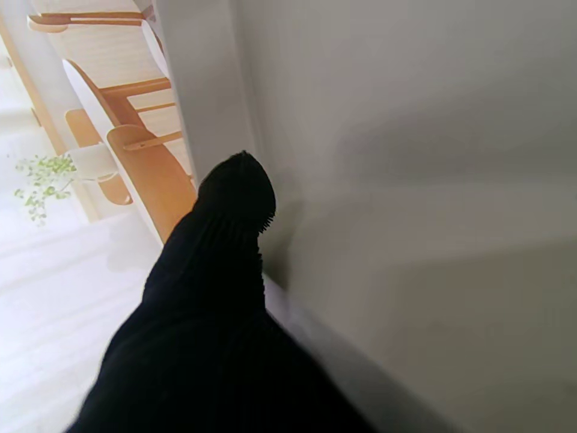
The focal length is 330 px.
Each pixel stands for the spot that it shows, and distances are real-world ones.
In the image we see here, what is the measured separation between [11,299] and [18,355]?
0.045m

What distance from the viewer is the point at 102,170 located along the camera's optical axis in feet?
1.148

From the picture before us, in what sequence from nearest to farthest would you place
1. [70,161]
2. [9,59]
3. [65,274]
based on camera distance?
[65,274] < [70,161] < [9,59]

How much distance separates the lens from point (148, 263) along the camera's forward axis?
31.3 cm

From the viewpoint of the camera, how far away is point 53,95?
393mm

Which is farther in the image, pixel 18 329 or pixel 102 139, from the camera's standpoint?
pixel 102 139

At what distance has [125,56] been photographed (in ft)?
1.542

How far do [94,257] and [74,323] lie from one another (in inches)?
2.32

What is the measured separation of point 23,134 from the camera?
1.144ft

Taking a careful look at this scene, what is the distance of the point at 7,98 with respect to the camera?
1.221 feet

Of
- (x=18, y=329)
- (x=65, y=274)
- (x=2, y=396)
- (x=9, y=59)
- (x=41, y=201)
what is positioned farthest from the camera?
(x=9, y=59)

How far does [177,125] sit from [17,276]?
0.232 m

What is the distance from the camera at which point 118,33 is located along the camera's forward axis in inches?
19.18

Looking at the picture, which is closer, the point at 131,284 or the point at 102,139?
the point at 131,284

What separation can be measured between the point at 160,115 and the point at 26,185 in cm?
16.5

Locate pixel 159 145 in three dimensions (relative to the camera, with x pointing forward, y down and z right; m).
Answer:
(0.392, -0.082, -0.150)

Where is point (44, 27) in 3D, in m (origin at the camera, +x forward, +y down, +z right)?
(0.456, -0.254, -0.330)

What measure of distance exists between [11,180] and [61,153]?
0.167 ft

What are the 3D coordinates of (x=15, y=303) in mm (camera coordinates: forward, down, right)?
(264, 68, -213)

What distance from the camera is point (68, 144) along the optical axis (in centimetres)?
35.6

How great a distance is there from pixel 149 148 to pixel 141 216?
3.65 inches

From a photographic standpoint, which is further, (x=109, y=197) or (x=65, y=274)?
(x=109, y=197)

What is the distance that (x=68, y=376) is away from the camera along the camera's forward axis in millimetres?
249
